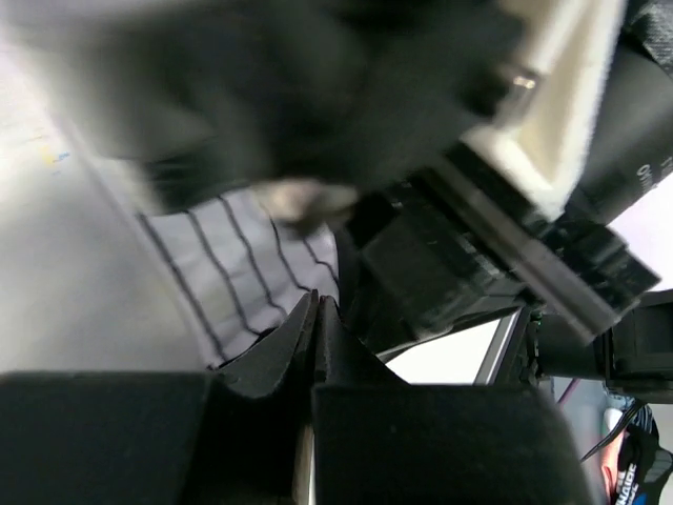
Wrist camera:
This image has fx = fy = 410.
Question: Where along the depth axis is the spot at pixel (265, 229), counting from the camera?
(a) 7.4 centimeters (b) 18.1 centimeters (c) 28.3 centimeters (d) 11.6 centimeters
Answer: (b)

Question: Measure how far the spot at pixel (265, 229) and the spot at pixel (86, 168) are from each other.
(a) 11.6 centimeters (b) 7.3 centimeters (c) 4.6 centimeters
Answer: (b)

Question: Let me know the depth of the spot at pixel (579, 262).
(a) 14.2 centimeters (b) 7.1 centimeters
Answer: (b)

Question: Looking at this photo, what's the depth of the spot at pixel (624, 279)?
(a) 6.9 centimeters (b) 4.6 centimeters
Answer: (a)

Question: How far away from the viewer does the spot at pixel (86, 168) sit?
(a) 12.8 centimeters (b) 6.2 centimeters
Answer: (a)

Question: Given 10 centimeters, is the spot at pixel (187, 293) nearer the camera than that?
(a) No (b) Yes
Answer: (a)

